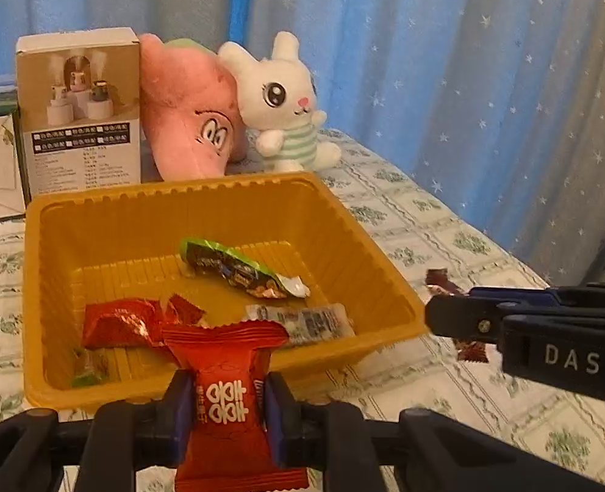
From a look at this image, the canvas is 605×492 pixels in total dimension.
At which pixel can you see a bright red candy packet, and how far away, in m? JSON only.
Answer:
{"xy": [231, 403], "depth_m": 0.135}

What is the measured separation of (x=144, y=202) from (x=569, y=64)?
1009 millimetres

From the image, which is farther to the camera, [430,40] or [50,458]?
[430,40]

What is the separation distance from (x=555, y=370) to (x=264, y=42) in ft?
2.21

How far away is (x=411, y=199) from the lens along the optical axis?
0.61 meters

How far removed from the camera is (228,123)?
534 millimetres

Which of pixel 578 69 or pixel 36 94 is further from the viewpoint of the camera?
pixel 578 69

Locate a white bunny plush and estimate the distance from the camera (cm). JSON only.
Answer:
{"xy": [285, 111], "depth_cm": 51.9}

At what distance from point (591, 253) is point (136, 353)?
1227 mm

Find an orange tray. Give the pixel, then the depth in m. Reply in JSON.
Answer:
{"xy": [371, 251], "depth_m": 0.371}

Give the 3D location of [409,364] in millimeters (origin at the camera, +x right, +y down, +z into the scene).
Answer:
(91, 96, 363)

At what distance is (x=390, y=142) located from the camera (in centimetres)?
91.9

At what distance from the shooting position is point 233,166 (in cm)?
59.8

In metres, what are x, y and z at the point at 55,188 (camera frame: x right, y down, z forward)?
(-0.276, -0.069, 0.458)

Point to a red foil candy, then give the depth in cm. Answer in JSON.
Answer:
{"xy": [120, 321], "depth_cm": 30.3}

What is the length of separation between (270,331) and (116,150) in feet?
1.30

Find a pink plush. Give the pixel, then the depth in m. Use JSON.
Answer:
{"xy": [190, 116], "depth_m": 0.504}

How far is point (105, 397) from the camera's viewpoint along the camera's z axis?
215mm

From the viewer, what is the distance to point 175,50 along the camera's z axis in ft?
1.65

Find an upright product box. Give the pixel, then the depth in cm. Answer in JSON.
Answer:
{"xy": [81, 114], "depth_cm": 42.9}

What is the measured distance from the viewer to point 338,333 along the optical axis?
350mm

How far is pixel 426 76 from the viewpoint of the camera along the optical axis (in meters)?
0.85

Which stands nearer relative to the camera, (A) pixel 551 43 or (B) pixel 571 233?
(A) pixel 551 43
